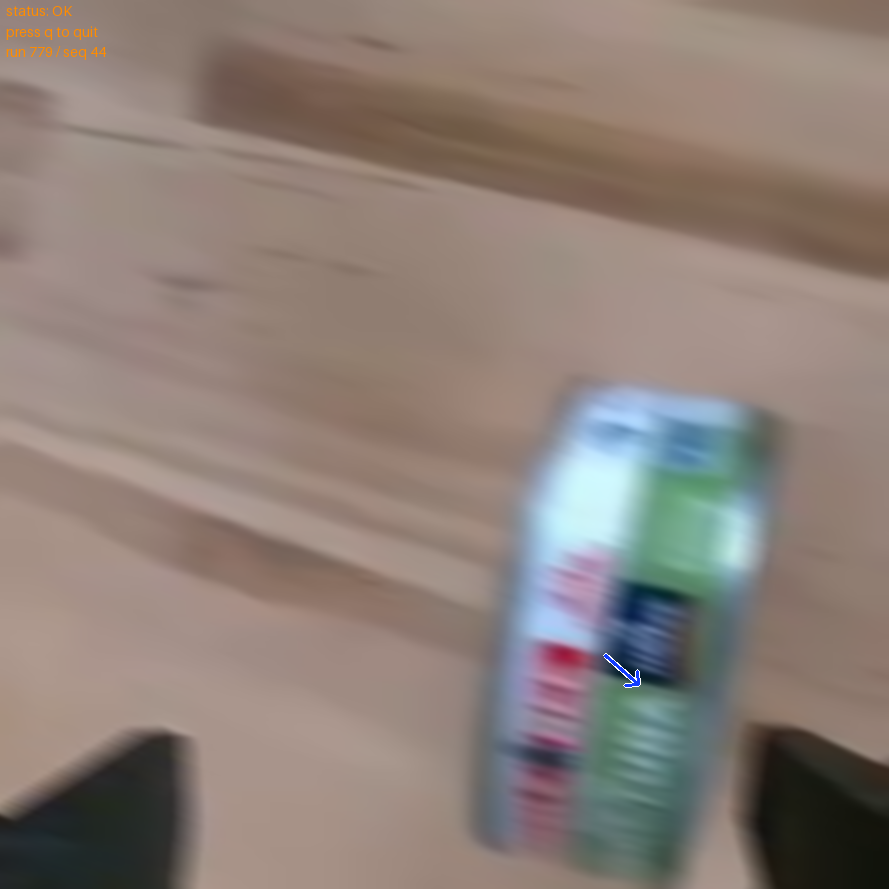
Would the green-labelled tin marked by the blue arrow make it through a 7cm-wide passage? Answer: Yes.
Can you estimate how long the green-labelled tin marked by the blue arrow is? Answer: I make the green-labelled tin marked by the blue arrow about 7.4cm.
